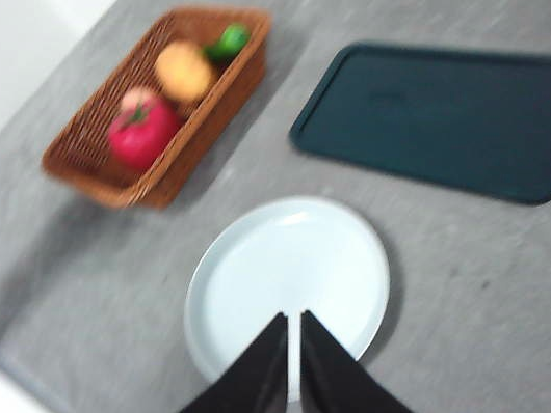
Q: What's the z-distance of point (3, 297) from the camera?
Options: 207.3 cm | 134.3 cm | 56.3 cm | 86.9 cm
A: 56.3 cm
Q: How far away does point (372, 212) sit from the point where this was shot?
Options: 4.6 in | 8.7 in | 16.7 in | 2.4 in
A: 16.7 in
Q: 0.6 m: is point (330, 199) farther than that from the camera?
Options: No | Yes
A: No
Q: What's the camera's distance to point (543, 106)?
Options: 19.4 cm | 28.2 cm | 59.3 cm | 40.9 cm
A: 40.9 cm
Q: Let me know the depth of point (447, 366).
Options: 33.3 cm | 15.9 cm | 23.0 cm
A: 33.3 cm
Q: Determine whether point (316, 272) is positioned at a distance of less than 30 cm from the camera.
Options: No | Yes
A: No
